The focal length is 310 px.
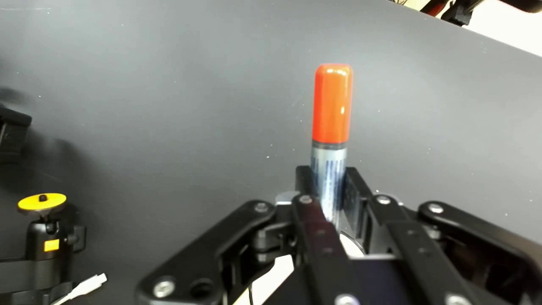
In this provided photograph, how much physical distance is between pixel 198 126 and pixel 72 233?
0.156m

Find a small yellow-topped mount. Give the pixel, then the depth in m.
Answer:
(42, 202), 0.266 m

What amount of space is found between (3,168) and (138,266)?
163 mm

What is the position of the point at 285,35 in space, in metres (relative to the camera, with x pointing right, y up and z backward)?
(0.014, 0.129, -0.339)

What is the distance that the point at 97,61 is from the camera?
1.054ft

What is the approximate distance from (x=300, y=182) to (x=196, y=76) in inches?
8.66

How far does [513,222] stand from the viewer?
13.26 inches

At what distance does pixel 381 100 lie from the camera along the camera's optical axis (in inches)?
13.35

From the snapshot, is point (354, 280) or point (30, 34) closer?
point (354, 280)

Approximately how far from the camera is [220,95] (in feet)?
1.072

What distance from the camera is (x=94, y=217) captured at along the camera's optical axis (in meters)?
0.306

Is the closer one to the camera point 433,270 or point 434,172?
point 433,270

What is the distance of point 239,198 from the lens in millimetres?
318

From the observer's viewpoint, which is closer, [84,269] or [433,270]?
[433,270]

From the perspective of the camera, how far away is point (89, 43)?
12.70 inches

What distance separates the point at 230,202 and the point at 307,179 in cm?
18.0

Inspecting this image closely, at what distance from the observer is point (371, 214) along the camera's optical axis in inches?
4.91

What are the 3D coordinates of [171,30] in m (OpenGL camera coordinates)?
(-0.107, 0.131, -0.330)
